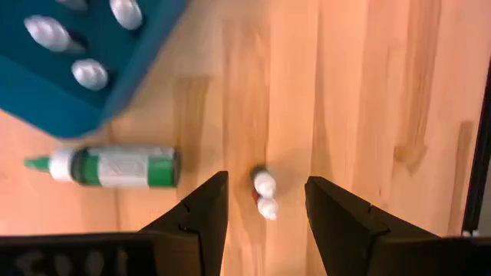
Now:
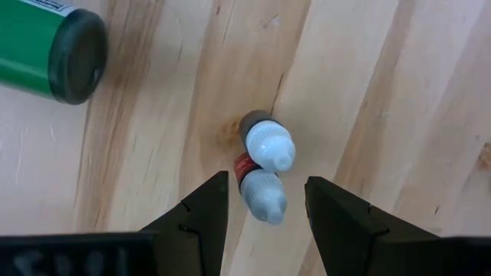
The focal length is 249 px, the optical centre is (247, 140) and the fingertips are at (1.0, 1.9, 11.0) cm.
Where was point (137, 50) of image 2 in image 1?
[193, 153]
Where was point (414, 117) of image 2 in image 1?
[345, 147]
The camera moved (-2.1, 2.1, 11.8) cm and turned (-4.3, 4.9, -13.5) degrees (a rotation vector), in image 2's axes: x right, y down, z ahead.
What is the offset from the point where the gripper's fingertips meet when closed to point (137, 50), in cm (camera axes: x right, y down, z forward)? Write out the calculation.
In image 1: (193, 153)
Lens distortion: small
With the camera's turn undone = (193, 153) rotated by (4.3, -4.9, 13.5) degrees = (171, 119)
Shift in y = 119 - 50 = 69 px
Pixels from centre = 119 - 140 = -21 px
Depth = (focal length * move down - pixels from centre * move ahead) / shift = (249 * 2.1 - (-21) * 11.8) / 69 = (522.9 - (-247.8)) / 69 = 770.7 / 69 = 11.2 cm
Right of the camera = (x - centre x) * depth / focal length = (137 - 247) * 11.2 / 249 = -4.9 cm
Down from the camera = (y - centre y) * depth / focal length = (50 - 140) * 11.2 / 249 = -4.0 cm
Offset = (right, down, depth) - fingertips = (-4.9, -4.0, 11.2) - (1.0, 1.9, 11.0) = (-5.9, -5.9, 0.2) cm
If I closed now, would that point be between the fingertips? no
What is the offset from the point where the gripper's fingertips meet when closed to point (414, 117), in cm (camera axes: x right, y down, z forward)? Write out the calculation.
In image 1: (345, 147)
Lens distortion: small
With the camera's turn undone = (345, 147) rotated by (4.3, -4.9, 13.5) degrees = (319, 148)
Shift in x = 319 - 414 = -95 px
Pixels from centre = 319 - 247 = 72 px
Depth = (focal length * move right - pixels from centre * move ahead) / shift = (249 * (-2.1) - 72 * 11.8) / (-95) = (-522.9 - 849.6) / (-95) = -1372.5 / (-95) = 14.4 cm
Right of the camera = (x - centre x) * depth / focal length = (414 - 247) * 14.4 / 249 = 9.7 cm
Down from the camera = (y - centre y) * depth / focal length = (117 - 140) * 14.4 / 249 = -1.3 cm
Offset = (right, down, depth) - fingertips = (9.7, -1.3, 14.4) - (1.0, 1.9, 11.0) = (8.7, -3.2, 3.4) cm
If I closed now, would that point be between the fingertips? no
